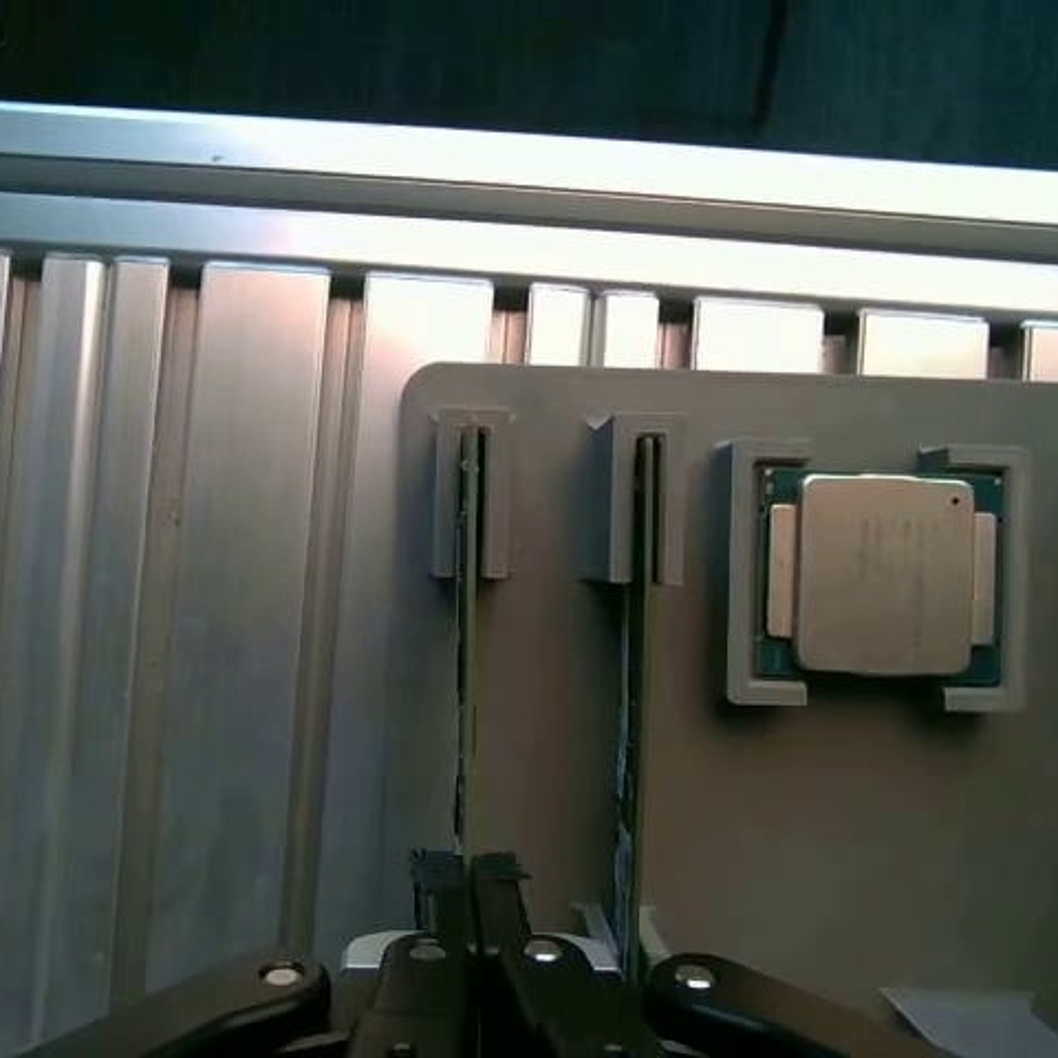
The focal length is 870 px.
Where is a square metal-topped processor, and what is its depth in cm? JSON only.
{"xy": [884, 571], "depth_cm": 18.4}
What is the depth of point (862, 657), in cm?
18.4
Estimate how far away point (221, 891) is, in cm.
20.6
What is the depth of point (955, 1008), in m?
0.193
